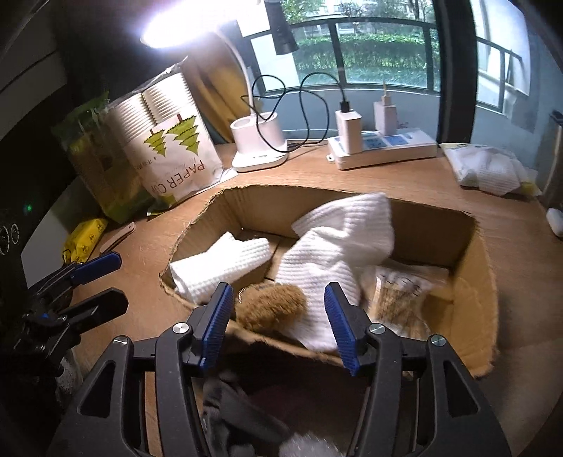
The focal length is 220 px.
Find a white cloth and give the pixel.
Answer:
[489,168]

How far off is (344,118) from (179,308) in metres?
0.32

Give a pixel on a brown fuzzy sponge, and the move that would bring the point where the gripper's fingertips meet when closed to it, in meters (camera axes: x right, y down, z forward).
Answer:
[271, 309], offset (-0.006, 0.016, 0.007)

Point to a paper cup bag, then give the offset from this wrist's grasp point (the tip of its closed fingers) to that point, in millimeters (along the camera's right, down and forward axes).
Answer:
(169, 148), offset (-170, -163, 160)

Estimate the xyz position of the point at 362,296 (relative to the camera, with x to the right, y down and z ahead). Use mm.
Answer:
(68, 53, 158)

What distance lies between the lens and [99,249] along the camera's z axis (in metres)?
0.34

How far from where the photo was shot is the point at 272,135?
0.36 metres

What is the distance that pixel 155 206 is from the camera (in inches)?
14.51

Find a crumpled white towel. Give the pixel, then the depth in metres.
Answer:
(337, 253), 0.174 metres

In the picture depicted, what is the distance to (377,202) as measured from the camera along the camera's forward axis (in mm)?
141

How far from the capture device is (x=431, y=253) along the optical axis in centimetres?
16.7

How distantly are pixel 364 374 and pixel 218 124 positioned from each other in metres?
0.50

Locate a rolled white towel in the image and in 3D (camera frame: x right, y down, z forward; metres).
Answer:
(221, 270), at (-0.048, 0.035, 0.178)

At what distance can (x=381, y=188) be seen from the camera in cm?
27.2

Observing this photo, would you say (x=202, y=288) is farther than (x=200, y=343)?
Yes

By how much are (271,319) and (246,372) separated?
0.156ft

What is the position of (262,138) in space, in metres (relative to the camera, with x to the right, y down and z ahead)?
(-0.025, -0.152, 0.339)

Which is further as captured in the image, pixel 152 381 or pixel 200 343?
pixel 152 381

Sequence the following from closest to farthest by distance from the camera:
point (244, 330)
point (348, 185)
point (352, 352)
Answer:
point (352, 352), point (244, 330), point (348, 185)

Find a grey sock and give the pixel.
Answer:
(239, 418)

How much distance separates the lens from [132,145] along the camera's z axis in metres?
0.26

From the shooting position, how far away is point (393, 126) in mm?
302

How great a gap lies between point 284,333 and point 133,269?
0.27 meters
